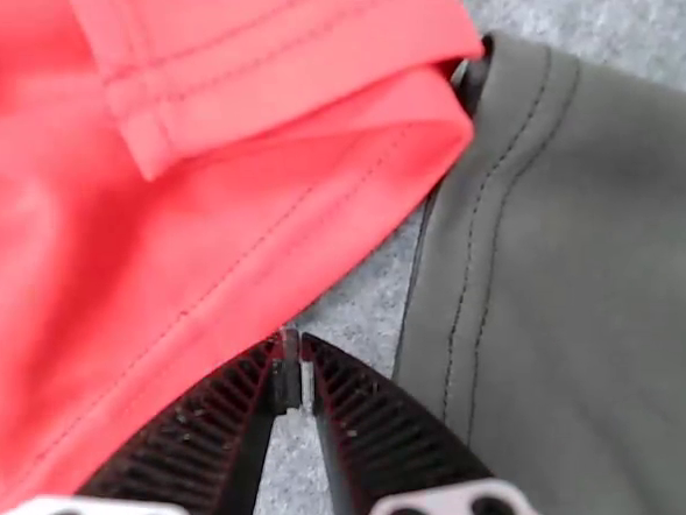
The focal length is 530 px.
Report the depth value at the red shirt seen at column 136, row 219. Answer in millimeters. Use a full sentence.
The camera is separated from the red shirt seen at column 136, row 219 by 115 millimeters.
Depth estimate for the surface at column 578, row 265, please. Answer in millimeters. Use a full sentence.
Along the camera's viewing axis, the surface at column 578, row 265 is 129 millimeters out.
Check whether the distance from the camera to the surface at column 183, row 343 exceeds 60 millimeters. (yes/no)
Yes.
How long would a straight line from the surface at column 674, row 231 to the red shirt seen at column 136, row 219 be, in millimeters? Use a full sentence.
Taking depth into account, the surface at column 674, row 231 and the red shirt seen at column 136, row 219 are 124 millimeters apart.
